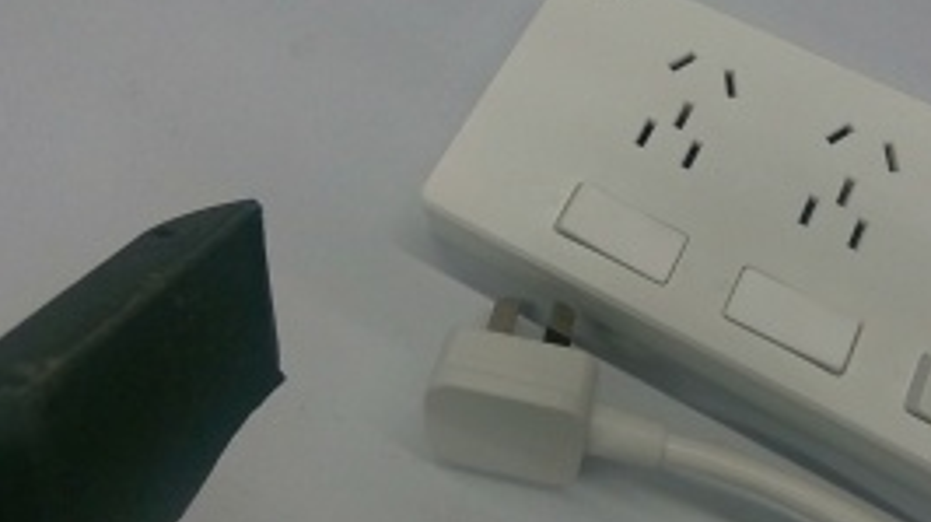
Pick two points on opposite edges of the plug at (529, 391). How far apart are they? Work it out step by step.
Real size ≈ 3.3 cm
Opposite edges: (436, 377), (592, 401)
Apparent size = √((592 − 436)² + (401 − 377)²) = 158 px
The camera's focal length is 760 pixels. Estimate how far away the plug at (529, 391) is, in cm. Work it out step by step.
Distance from the camera = focal length × real size / apparent size = 760 × 3.3 / 158 = 15.9 cm
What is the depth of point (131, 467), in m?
0.07
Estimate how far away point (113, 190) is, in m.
0.21
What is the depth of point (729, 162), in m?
0.19
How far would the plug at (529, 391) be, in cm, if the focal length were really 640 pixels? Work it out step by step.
Distance from the camera = focal length × real size / apparent size = 640 × 3.3 / 158 = 13.4 cm
